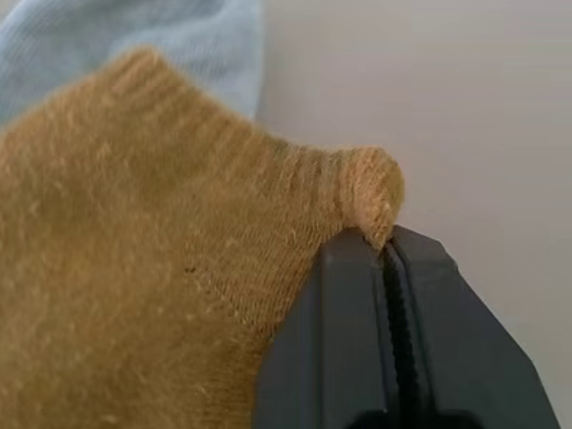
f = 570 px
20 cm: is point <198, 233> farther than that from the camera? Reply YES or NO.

NO

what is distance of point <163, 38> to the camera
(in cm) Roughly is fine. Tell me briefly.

Looking through the camera, point <163, 38> is about 14 cm away.

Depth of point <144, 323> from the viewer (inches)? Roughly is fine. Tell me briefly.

From where the picture was taken, point <144, 323> is about 3 in away.

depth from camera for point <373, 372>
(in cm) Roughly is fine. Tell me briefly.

The camera sees point <373, 372> at a depth of 6 cm.

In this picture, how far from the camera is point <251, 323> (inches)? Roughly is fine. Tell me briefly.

In this image, the depth of point <251, 323> is roughly 4 in.

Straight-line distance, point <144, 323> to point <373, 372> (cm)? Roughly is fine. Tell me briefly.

The estimated distance from point <373, 372> to point <144, 323> is 4 cm.

